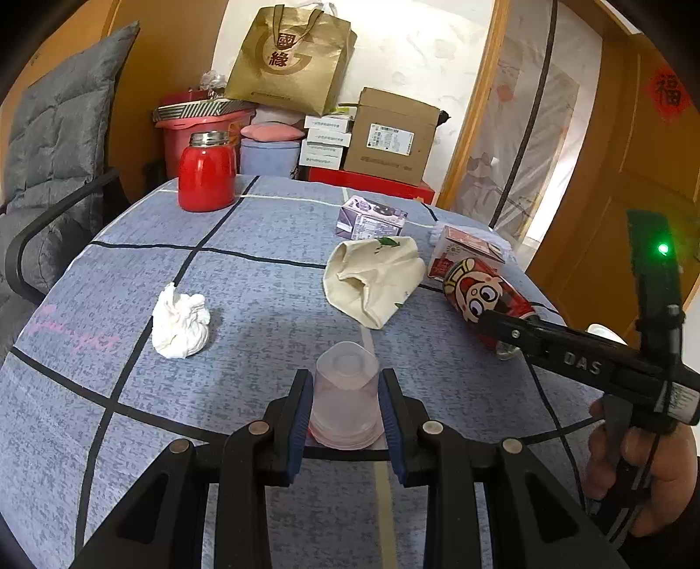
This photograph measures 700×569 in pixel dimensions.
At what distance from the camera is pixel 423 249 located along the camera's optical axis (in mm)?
323

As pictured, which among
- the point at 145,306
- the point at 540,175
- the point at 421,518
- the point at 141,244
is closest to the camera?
the point at 421,518

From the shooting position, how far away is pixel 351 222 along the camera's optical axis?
0.935 ft

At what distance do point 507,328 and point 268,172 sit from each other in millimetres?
750

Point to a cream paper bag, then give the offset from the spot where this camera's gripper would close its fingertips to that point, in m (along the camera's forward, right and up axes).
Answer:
(372, 280), offset (0.080, 0.020, 0.055)

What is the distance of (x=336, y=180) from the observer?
2.410 ft

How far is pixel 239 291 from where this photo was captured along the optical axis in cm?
19.6

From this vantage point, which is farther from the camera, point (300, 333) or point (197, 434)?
point (300, 333)

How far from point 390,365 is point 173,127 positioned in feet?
2.496

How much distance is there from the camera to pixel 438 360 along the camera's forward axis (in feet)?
0.613

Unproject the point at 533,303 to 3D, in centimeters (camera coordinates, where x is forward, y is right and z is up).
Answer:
(27.8, 23.3, 0.3)

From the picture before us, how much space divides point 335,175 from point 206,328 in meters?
0.705

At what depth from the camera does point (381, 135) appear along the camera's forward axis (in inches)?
25.60

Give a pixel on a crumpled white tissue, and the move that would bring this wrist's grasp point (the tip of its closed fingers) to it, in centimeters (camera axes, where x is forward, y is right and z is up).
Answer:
(179, 324), offset (0.2, -9.6, 2.4)

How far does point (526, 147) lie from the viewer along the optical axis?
957 millimetres

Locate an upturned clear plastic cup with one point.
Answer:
[345, 389]

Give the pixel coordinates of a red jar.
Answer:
[205,174]

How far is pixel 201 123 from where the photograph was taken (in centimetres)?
49.3

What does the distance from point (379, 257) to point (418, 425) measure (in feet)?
0.512

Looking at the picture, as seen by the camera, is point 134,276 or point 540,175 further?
point 540,175

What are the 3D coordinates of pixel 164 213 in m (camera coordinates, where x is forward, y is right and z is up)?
(0.272, -0.235, 0.118)
